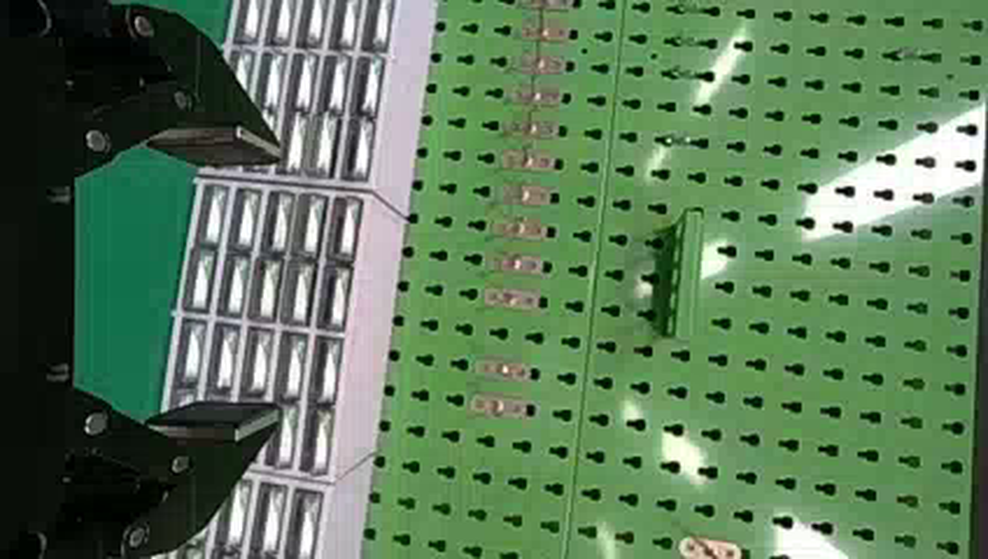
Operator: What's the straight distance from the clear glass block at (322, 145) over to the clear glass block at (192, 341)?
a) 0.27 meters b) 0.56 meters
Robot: a) 0.27 meters
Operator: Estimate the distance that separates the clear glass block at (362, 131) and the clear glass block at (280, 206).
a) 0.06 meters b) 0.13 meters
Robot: b) 0.13 meters
